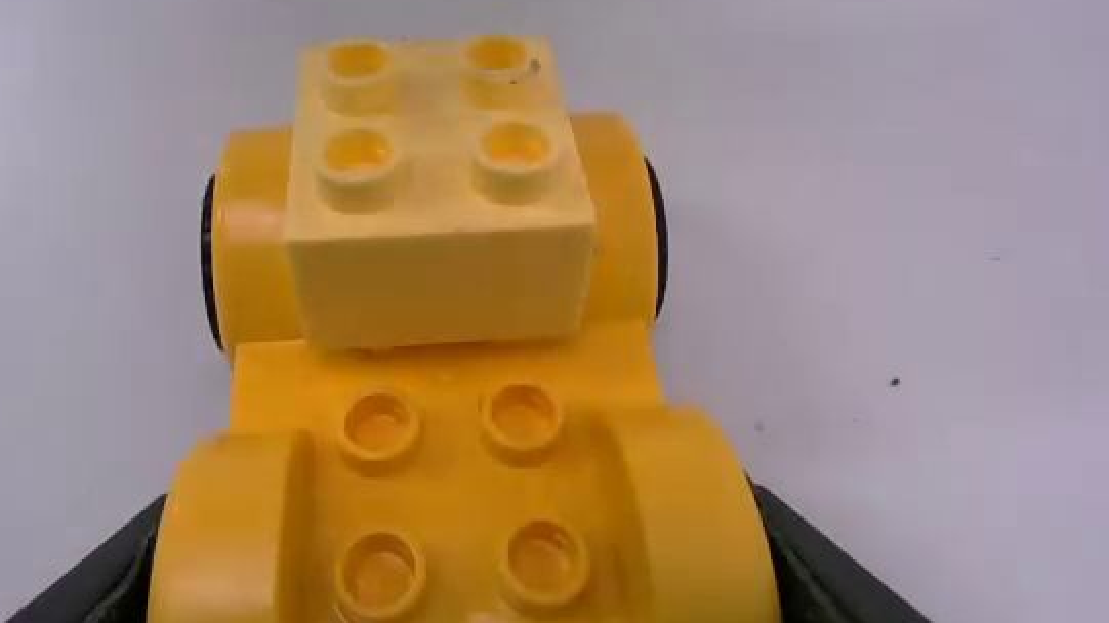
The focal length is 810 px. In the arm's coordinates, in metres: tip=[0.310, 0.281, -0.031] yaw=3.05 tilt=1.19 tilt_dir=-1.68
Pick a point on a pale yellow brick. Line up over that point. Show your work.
Pale yellow brick: pixel (441, 234)
Where the gripper would land: (467, 535)
Error right in the image: about -0.003 m
Error up in the image: about 0.019 m
Image right, in the arm's axes = (cos(yaw), sin(yaw)) = (cos(3.05), sin(3.05)) = (-0.996, 0.091)
Image up, in the arm's axes = (-sin(yaw), cos(yaw)) = (-0.091, -0.996)
Move = error right * image right + error up * image up = -0.003 * (-0.996, 0.091) + 0.019 * (-0.091, -0.996) = (0.001, -0.019) m
Goal = tip + move = (0.310, 0.281) + (0.001, -0.019) = (0.311, 0.262) m
Distance to move = sqrt(0.001^2 + (-0.019)^2) = 0.019 m
Already lined up (within 0.02 m)? 0.019 < 0.02, so yes
